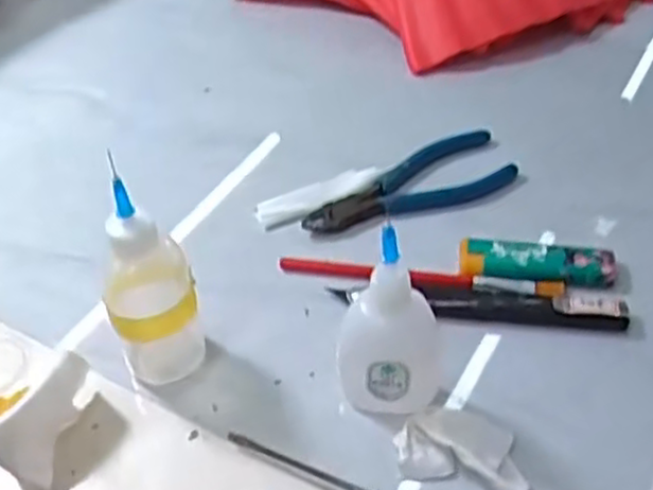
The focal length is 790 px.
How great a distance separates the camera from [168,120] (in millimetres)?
512

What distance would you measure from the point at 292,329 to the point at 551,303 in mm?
127

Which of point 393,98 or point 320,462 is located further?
point 393,98

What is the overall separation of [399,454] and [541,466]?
0.196 ft

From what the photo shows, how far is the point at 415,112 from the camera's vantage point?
50.4 cm

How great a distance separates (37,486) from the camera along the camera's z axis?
1.074 ft

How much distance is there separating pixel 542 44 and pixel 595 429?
0.312 m

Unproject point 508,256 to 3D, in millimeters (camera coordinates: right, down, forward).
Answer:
(93, 6, 400)

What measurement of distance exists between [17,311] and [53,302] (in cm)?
1.8

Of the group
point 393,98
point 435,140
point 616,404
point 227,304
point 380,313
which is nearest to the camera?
point 380,313

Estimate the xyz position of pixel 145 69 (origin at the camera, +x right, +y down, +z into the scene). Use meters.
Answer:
(-0.126, -0.123, 0.558)

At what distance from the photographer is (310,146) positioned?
479 mm

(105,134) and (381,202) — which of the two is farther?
(105,134)

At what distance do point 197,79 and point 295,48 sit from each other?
0.263ft

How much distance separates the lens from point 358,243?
0.421m

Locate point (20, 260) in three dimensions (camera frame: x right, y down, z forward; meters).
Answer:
(-0.161, 0.008, 0.422)

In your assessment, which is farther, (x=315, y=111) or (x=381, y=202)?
(x=315, y=111)

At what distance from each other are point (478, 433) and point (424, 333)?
0.052m

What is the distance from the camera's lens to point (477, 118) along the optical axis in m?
0.491

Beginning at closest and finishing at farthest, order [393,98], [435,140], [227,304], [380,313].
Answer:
[380,313] < [227,304] < [435,140] < [393,98]

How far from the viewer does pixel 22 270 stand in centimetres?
41.7

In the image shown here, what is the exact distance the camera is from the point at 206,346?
381mm

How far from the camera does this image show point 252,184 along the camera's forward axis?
456mm
